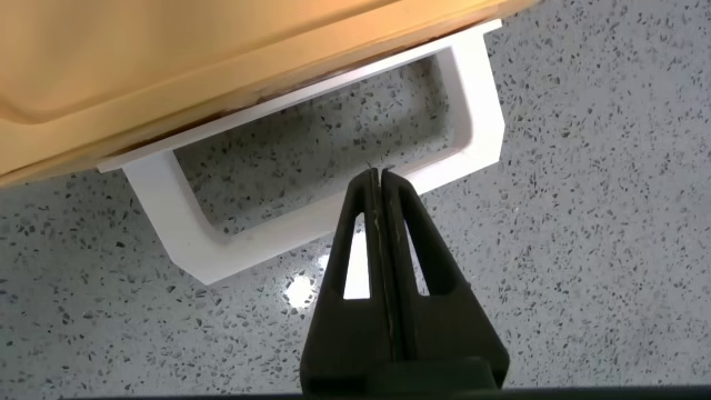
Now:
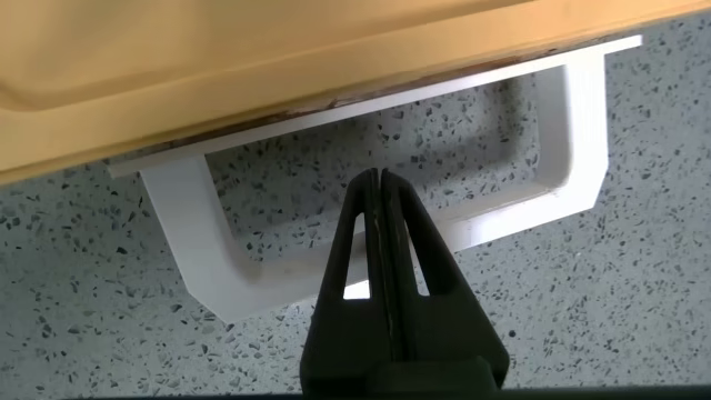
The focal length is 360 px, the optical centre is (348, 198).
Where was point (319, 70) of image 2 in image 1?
[232, 74]
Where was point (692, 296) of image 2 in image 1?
[627, 235]
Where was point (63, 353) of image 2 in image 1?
[82, 336]
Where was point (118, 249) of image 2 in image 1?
[117, 243]
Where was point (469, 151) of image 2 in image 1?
[403, 130]
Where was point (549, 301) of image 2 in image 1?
[497, 253]
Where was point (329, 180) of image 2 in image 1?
[286, 167]
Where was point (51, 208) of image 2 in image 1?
[59, 215]
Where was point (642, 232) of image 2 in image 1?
[571, 184]
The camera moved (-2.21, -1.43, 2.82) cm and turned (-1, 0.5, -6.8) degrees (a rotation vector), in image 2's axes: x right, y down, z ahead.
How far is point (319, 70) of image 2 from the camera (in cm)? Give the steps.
Same point in image 1: (232, 74)
Lens distortion: small
Without the rotation = (232, 74) rotated by (1, -0.5, 6.8) degrees = (244, 53)
Parallax in x = 244 − 319 = -75 px
Pixels from centre = 244 − 348 = -104 px
Depth = (focal length × move right − pixels from centre × move ahead) ÷ parallax = (360 × (-2.21) − (-104) × 2.82) ÷ (-75) = (-795.6 − (-293.28)) ÷ (-75) = -502.32 ÷ (-75) = 6.7 cm
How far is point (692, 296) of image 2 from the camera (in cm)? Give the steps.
Same point in image 1: (627, 235)
Lens distortion: small
Without the rotation = (627, 235) rotated by (1, -0.5, 6.8) degrees = (615, 261)
Parallax in x = 615 − 692 = -77 px
Pixels from centre = 615 − 348 = 267 px
Depth = (focal length × move right − pixels from centre × move ahead) ÷ parallax = (360 × (-2.21) − 267 × 2.82) ÷ (-77) = (-795.6 − 752.94) ÷ (-77) = -1548.54 ÷ (-77) = 20.1 cm
